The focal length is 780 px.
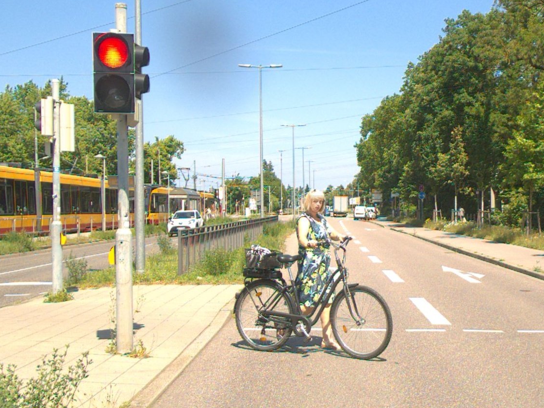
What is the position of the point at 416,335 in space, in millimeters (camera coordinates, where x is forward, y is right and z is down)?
(9283, 1730, 1507)

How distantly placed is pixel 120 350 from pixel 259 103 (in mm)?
34432

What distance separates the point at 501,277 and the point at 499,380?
10.6m

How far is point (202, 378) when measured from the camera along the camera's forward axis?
7124mm

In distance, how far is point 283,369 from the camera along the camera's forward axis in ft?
25.2

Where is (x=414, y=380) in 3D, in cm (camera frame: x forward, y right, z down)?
(686, 126, 149)

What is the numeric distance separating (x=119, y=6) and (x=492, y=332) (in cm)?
565

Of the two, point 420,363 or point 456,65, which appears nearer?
point 420,363

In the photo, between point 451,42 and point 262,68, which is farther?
point 451,42

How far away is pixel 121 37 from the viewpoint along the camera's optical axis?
297 inches

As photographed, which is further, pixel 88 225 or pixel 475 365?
pixel 88 225

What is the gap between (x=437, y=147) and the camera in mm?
57838

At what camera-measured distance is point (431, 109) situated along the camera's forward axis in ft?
194

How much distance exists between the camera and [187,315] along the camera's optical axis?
10.6m

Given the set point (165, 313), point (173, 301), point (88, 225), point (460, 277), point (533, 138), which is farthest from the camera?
point (88, 225)

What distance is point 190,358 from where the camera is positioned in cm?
786

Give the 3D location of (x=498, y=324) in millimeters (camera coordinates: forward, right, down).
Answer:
(10203, 3004, 1534)

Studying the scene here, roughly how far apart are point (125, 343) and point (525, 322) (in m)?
5.40

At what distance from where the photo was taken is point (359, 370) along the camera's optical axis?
23.9 feet

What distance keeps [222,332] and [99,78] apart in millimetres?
3457

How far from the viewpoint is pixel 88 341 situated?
28.1 ft

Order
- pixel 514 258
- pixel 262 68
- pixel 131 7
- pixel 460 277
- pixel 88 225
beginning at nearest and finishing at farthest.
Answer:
pixel 131 7
pixel 460 277
pixel 514 258
pixel 262 68
pixel 88 225

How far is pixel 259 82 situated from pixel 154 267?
1023 inches
